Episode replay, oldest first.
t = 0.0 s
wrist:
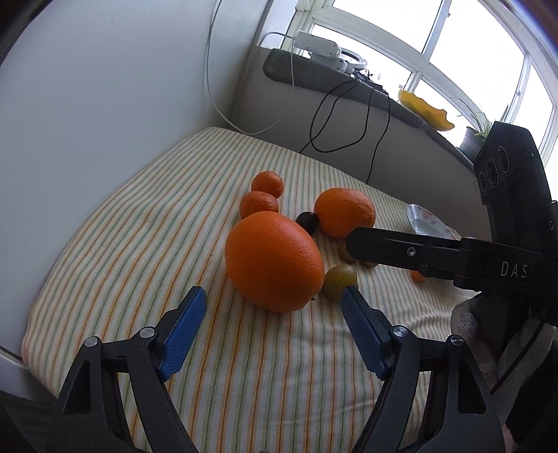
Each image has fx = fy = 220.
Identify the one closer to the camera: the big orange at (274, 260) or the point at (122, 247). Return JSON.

{"value": "big orange at (274, 260)"}

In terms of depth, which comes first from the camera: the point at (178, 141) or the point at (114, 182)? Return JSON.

{"value": "point at (114, 182)"}

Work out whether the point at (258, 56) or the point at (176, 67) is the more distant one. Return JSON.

{"value": "point at (258, 56)"}

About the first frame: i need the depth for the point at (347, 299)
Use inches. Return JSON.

{"value_in": 4.1}

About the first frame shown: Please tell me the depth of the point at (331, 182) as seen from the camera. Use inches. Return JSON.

{"value_in": 13.7}

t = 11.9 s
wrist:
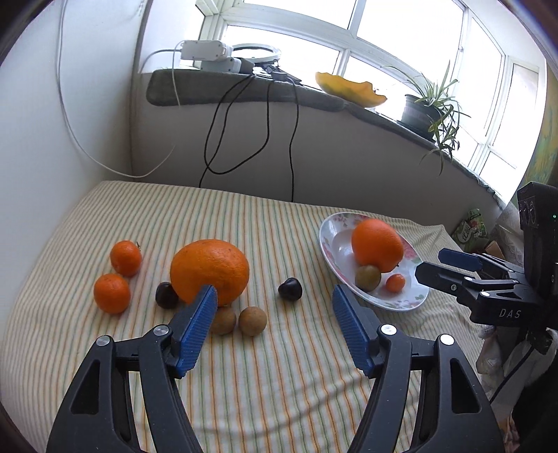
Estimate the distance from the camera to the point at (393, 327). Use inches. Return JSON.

{"value_in": 2.8}

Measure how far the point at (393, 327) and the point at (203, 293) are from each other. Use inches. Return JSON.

{"value_in": 3.6}

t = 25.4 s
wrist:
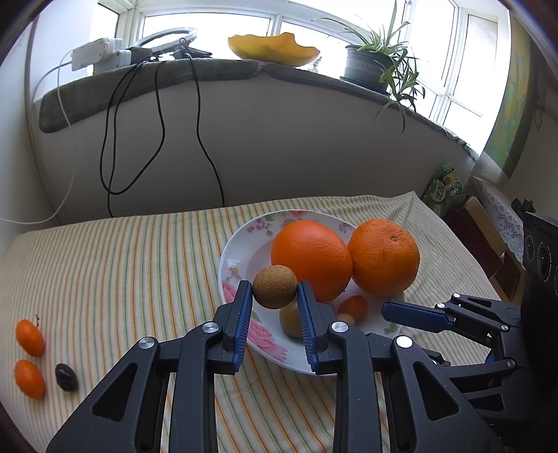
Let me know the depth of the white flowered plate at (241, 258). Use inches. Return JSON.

{"value_in": 7.6}

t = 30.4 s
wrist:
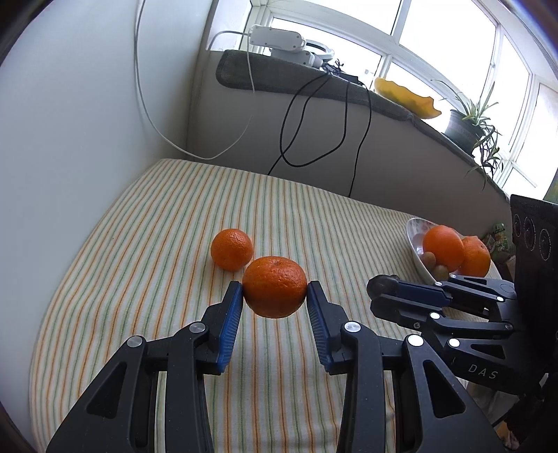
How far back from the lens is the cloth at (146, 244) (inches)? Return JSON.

{"value_in": 7.2}

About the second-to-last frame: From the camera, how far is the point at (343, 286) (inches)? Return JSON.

{"value_in": 6.5}

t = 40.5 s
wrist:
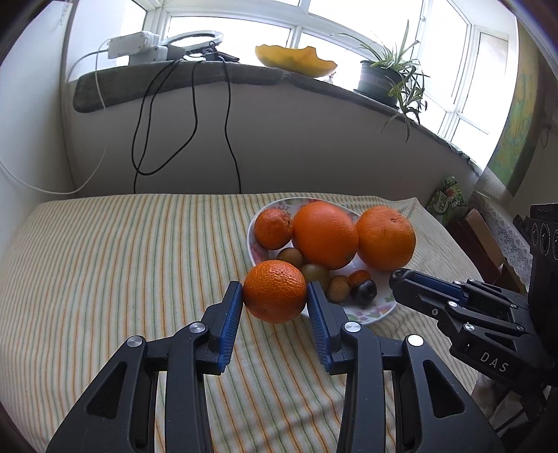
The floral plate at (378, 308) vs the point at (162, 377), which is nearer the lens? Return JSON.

{"value": "point at (162, 377)"}

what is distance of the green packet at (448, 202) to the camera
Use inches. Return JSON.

{"value_in": 24.9}

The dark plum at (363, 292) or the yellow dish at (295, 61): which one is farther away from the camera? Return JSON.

{"value": "yellow dish"}

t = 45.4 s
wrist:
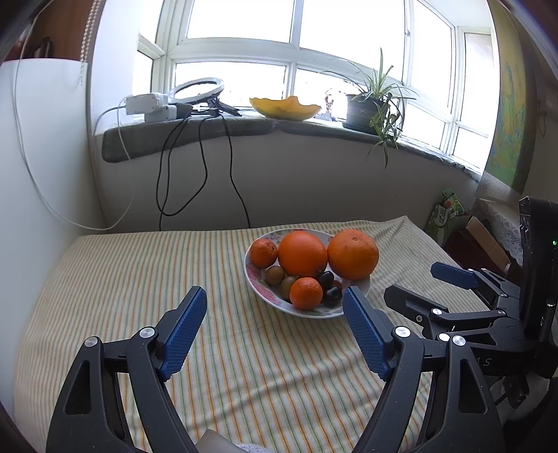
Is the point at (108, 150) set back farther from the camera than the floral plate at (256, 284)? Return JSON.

{"value": true}

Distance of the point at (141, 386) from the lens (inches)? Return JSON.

{"value_in": 1.7}

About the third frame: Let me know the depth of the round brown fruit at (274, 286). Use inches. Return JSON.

{"value_in": 4.4}

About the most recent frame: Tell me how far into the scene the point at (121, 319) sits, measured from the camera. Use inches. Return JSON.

{"value_in": 8.1}

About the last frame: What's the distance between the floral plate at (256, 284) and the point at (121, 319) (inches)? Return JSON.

{"value_in": 7.4}

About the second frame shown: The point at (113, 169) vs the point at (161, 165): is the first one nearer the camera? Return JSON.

{"value": true}

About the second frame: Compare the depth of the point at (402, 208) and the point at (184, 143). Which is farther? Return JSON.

{"value": "point at (402, 208)"}

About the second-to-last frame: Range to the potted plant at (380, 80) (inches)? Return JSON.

{"value_in": 16.2}

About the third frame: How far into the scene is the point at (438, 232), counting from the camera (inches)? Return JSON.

{"value_in": 12.8}

